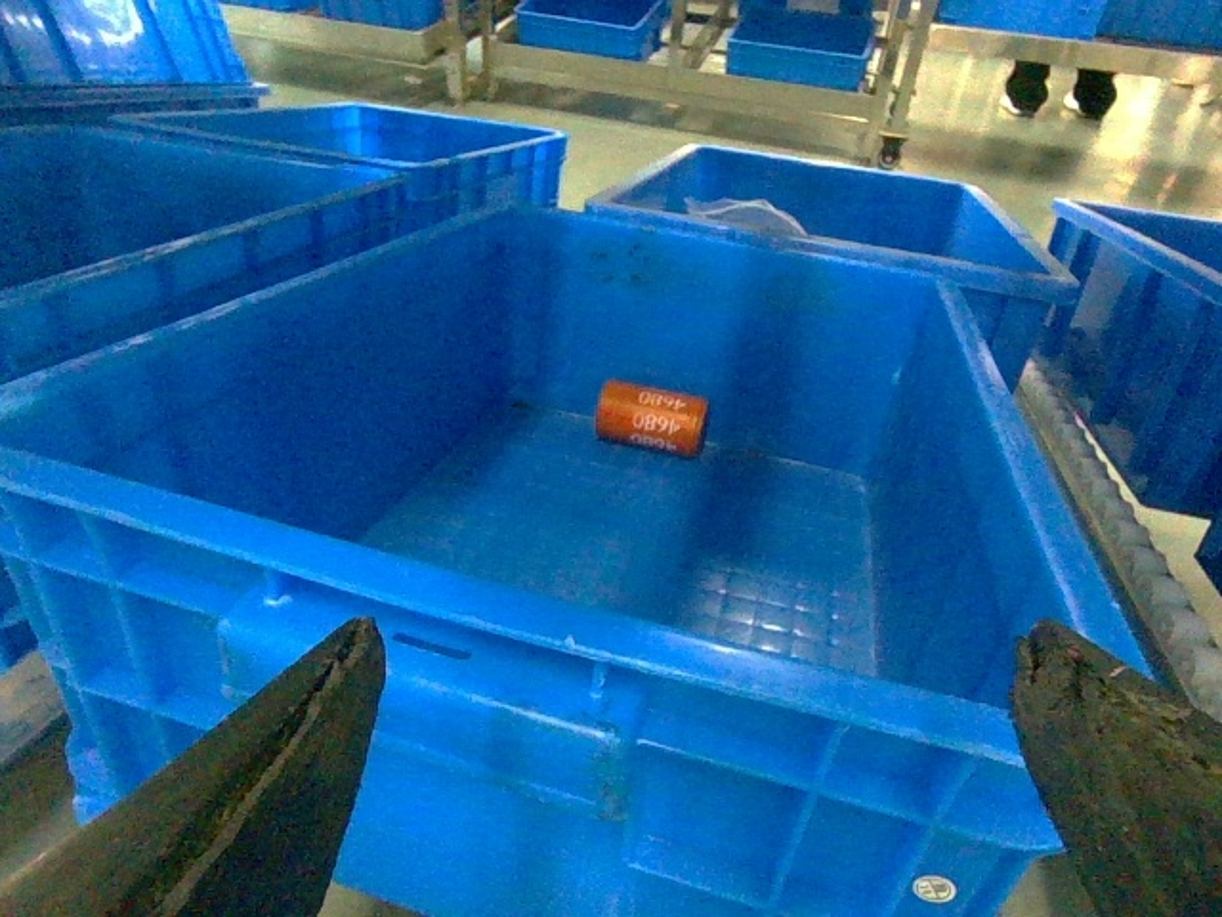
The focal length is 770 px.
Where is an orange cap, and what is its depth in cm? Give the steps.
Position in the image: (652, 419)
Opposite edges: (599, 408), (704, 429)
Size in the image = √((704 − 599)² + (429 − 408)²) = 107 px
Real size ≈ 7.9 cm
Depth = focal length × real size ÷ size in the image = 770 × 7.9 ÷ 107 = 56.9 cm
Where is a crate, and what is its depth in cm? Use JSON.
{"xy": [936, 228], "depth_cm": 91.5}
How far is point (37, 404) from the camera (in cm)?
23.2
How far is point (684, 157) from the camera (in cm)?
85.7
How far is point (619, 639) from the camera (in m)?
0.166
